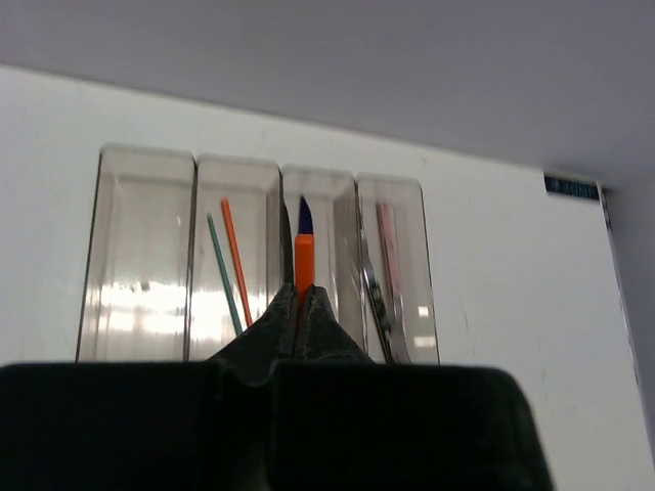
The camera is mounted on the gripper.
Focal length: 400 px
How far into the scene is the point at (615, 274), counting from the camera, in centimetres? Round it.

59 cm

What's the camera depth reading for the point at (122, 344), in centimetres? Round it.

36 cm

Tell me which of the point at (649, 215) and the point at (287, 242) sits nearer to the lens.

The point at (287, 242)

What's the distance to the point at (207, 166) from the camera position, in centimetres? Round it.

38 cm

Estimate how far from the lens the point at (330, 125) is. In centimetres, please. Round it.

49 cm

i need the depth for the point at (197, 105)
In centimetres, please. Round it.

44 cm

